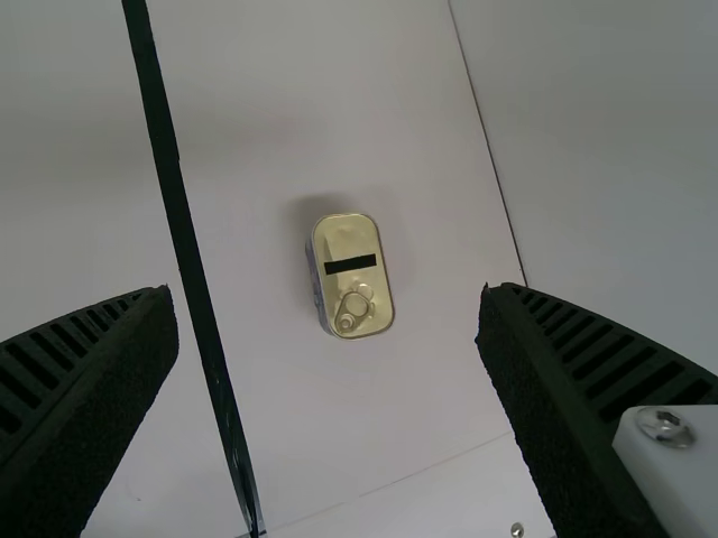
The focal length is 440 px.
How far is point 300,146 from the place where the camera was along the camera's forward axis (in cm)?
40.1

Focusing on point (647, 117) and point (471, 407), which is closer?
point (647, 117)

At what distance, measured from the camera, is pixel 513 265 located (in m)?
0.449

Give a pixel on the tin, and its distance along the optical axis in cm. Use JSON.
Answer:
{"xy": [352, 281], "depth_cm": 35.0}

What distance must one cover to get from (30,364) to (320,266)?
0.267m

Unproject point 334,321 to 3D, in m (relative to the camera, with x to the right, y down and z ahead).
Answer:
(-0.019, 0.041, 0.342)

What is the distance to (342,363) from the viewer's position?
1.263 feet

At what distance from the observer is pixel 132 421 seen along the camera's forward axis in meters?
0.091

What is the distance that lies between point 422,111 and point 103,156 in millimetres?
292

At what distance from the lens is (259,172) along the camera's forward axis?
15.23 inches

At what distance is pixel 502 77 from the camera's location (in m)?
0.429

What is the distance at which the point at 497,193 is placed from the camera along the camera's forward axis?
1.493 feet

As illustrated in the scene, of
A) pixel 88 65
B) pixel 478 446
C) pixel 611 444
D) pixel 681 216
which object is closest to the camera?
pixel 611 444

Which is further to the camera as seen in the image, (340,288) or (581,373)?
(340,288)

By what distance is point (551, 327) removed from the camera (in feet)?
0.304

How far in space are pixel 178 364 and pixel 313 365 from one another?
0.108 meters

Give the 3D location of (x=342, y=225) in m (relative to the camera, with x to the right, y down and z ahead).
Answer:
(-0.014, -0.034, 0.353)

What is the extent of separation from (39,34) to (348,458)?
431 mm
